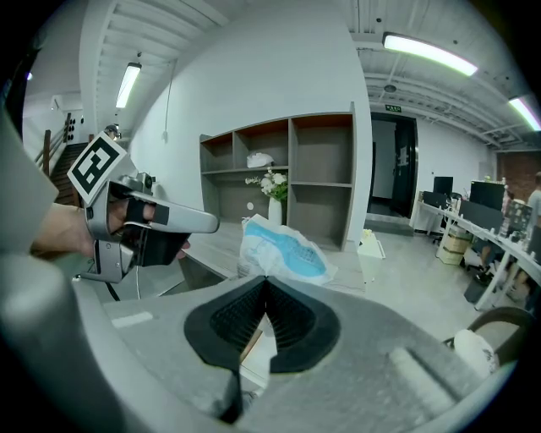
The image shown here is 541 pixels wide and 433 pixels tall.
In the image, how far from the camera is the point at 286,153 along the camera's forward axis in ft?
2.001

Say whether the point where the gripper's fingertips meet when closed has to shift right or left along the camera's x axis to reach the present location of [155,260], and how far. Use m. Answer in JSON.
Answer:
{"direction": "left", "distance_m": 0.145}

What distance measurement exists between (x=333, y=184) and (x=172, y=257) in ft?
1.672

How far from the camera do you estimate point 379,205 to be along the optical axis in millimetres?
3169

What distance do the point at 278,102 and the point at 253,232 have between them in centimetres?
74.9

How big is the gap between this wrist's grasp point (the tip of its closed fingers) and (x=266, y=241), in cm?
3.5

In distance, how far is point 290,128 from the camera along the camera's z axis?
465 millimetres

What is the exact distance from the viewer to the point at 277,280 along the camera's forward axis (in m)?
0.096

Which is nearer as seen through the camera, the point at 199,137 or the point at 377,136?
the point at 199,137

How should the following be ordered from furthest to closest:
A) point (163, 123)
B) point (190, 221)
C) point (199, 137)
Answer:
point (163, 123) → point (199, 137) → point (190, 221)

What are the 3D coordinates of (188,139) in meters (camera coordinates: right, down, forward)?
(-0.739, -0.702, 0.959)

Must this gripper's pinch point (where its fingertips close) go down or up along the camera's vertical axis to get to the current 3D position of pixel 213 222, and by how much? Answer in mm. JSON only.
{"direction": "up", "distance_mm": 44}

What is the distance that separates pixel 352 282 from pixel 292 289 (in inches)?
14.60

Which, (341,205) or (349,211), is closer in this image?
(349,211)

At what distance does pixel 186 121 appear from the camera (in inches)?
36.70

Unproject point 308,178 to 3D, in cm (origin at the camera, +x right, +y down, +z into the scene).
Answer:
(19.2, -17.9, 59.5)

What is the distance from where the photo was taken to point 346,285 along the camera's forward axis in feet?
1.035

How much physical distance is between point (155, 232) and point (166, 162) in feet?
5.775

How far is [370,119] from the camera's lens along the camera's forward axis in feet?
1.300

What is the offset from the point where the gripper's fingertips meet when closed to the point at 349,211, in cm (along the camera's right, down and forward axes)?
(32.0, -7.1, 34.8)

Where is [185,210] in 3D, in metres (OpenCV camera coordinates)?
(-0.090, -0.006, 0.124)

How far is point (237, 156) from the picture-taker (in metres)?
0.648

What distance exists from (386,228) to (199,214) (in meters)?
3.427

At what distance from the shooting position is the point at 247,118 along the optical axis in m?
0.654

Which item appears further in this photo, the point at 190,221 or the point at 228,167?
the point at 228,167

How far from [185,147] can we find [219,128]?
19.99 inches

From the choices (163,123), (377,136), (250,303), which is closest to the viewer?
(250,303)
